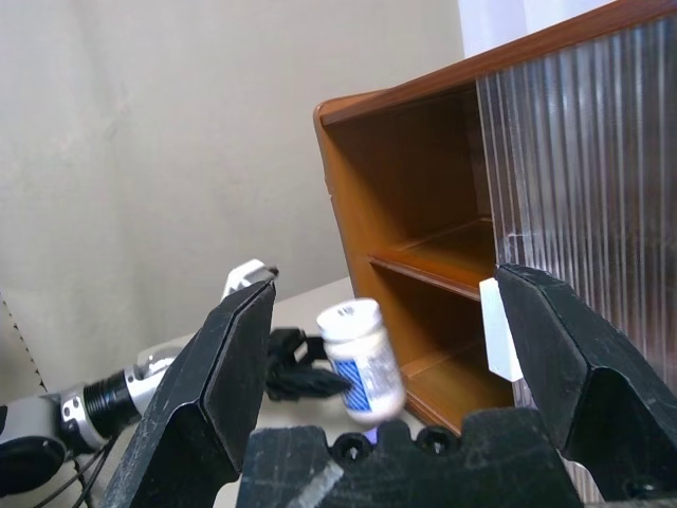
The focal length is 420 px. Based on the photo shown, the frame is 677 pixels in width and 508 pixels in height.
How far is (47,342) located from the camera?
76.8 cm

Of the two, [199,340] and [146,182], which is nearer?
[199,340]

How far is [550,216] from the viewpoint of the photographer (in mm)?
217

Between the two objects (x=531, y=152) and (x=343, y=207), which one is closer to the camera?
(x=531, y=152)

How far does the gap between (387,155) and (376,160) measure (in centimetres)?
1.5

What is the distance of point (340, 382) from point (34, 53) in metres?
0.760

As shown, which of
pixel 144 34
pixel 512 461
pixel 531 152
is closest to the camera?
pixel 512 461

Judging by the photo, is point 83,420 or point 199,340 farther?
point 83,420

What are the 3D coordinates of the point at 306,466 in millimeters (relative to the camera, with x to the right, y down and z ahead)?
(-4, 30, 59)

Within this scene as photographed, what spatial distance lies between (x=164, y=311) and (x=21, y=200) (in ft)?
1.042

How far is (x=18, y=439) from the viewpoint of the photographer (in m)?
0.333

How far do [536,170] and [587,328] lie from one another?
6.58 inches

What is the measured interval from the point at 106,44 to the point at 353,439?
2.850 ft

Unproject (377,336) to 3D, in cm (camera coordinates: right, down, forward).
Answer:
(3.8, 7.2, 36.3)

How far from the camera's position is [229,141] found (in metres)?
0.811

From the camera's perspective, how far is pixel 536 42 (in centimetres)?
19.0

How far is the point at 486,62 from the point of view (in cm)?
21.8

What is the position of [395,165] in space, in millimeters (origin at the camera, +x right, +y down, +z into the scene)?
(65, -94, 438)

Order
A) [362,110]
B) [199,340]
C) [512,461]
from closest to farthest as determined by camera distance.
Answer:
[512,461] < [199,340] < [362,110]

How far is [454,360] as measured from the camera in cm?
48.1

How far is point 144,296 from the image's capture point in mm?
812

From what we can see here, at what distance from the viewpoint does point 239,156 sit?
0.823 meters
